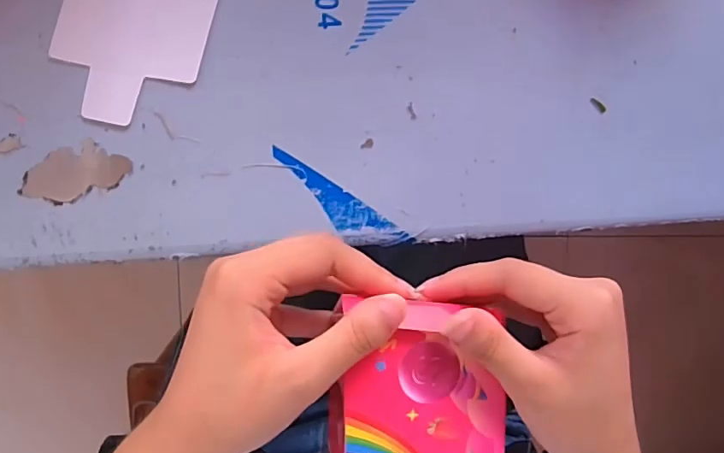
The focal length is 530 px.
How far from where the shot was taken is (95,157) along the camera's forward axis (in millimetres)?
274

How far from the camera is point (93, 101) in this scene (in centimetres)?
26.9

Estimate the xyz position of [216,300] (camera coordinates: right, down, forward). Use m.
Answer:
(-0.054, 0.028, 0.191)

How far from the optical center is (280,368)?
185mm

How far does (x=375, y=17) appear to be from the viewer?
0.289 meters

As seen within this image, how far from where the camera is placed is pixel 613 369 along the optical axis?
0.191 meters

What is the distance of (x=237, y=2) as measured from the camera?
277mm

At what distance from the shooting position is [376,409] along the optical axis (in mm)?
208

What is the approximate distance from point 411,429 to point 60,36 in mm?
287

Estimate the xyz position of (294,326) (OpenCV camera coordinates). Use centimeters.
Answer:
(-3.1, 4.8, 24.5)

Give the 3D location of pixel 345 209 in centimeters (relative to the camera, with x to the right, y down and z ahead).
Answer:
(-0.9, -0.9, 29.7)

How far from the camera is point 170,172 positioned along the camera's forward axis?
281mm

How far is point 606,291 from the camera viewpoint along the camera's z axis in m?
0.193
